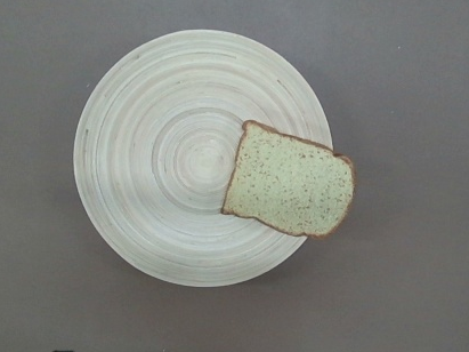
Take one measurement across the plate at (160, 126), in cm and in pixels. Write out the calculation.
True size ≈ 29.6 cm
Opposite edges: (164, 279), (233, 35)
Size in the image = √((233 - 164)² + (279 - 35)²) = 254 px
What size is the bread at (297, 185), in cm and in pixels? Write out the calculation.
True size ≈ 13.8 cm
Opposite edges: (236, 166), (351, 203)
Size in the image = √((351 - 236)² + (203 - 166)²) = 121 px
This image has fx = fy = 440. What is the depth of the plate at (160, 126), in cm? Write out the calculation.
Distance from the camera = focal length · true size / size in the image = 440 · 29.6 / 254 = 51.3 cm
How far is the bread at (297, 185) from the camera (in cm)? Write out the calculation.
Distance from the camera = focal length · true size / size in the image = 440 · 13.8 / 121 = 50.2 cm
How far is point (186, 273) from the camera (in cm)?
54.5
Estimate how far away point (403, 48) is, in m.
0.519
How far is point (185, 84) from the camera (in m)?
0.510
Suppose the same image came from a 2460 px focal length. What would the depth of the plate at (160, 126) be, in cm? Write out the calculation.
Distance from the camera = focal length · true size / size in the image = 2460 · 29.6 / 254 = 286.7 cm
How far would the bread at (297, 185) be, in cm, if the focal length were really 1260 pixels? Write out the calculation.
Distance from the camera = focal length · true size / size in the image = 1260 · 13.8 / 121 = 143.7 cm
